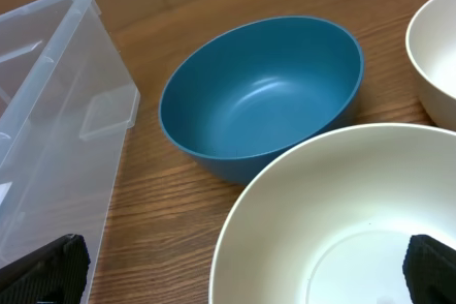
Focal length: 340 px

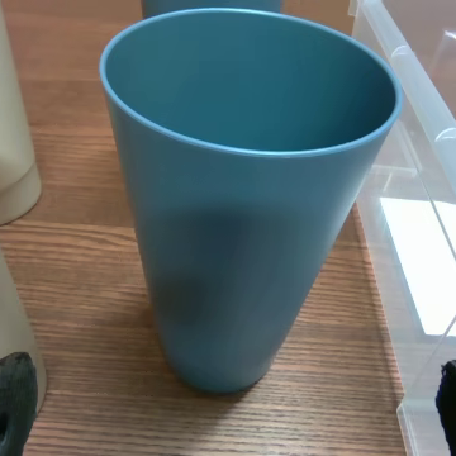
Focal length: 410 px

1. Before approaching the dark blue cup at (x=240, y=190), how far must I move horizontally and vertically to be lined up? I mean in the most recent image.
I'd say 0.1 cm right and 3.5 cm up.
